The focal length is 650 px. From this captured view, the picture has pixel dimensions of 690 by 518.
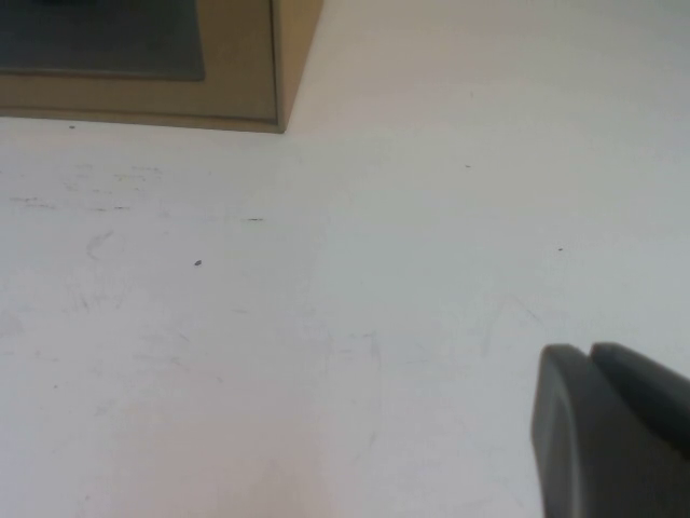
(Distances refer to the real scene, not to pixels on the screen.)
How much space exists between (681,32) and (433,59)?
24.1 cm

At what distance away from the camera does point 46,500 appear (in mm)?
244

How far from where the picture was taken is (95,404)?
0.277m

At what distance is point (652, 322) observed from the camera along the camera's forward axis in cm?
31.5

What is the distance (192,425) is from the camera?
0.882ft

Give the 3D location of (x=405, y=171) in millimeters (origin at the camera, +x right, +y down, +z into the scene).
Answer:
(45, -61, 417)

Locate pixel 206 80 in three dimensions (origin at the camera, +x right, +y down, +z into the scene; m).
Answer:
(-0.086, -0.123, 0.432)

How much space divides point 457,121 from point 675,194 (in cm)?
15.0

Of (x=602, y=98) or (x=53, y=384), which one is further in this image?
(x=602, y=98)

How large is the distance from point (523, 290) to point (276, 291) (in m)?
0.125

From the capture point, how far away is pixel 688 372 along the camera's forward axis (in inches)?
11.49

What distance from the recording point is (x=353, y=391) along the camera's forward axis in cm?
28.2

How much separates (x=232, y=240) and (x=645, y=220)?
0.236 metres

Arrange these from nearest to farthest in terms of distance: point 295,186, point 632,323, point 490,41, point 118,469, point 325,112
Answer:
point 118,469 < point 632,323 < point 295,186 < point 325,112 < point 490,41

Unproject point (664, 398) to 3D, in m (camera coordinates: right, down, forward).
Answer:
(0.046, 0.019, 0.092)

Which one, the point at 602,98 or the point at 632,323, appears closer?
the point at 632,323

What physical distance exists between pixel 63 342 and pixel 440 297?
0.182 metres

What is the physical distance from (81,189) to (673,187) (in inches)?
14.27

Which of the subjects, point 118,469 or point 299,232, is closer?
point 118,469

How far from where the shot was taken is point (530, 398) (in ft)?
0.920

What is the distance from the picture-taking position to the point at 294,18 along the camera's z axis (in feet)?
1.510

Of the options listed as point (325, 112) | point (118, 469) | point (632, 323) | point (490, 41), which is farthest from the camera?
point (490, 41)

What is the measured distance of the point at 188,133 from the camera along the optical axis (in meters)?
0.453
